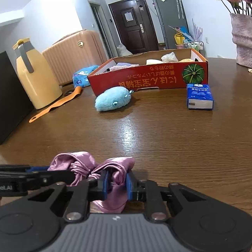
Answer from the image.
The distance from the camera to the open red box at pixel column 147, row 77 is 34.7 centimetres.
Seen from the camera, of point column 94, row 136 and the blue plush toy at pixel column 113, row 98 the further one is the blue plush toy at pixel column 113, row 98.
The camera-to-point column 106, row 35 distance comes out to 344.0 centimetres.
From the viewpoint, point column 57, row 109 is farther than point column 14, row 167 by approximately 29.4 centimetres.
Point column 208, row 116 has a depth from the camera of 23.4 centimetres.
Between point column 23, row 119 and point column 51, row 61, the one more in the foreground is point column 23, row 119.
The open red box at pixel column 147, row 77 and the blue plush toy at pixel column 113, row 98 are 10.7 centimetres apart.
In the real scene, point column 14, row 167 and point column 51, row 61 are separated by 63.0 centimetres, point to point.
